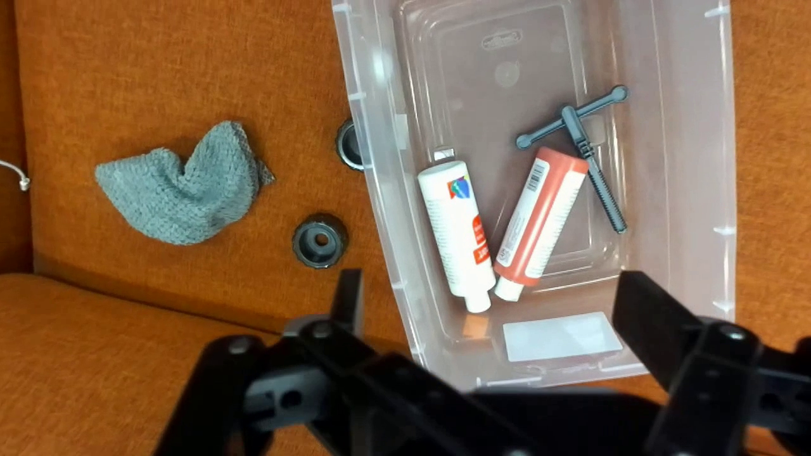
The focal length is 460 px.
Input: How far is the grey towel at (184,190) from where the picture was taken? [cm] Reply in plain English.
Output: The grey towel at (184,190) has a depth from the camera of 48.1 cm.
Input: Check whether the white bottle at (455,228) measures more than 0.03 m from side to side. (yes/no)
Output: Yes.
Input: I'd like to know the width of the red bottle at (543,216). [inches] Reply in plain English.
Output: The red bottle at (543,216) is roughly 2.1 in across.
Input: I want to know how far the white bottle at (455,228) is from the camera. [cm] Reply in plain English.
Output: The camera is separated from the white bottle at (455,228) by 48.9 cm.
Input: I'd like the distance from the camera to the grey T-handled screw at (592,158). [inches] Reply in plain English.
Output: The estimated depth of the grey T-handled screw at (592,158) from the camera is 18.8 in.
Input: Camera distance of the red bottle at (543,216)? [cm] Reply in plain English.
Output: From the viewpoint of this photo, the red bottle at (543,216) is 46.8 cm away.
